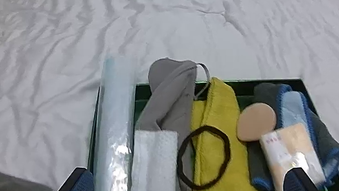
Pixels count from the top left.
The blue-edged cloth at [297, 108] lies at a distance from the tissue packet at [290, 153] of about 65 mm.
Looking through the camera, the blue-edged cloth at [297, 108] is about 263 mm away.
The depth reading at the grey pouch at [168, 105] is 261 mm.
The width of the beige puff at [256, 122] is 42 mm.
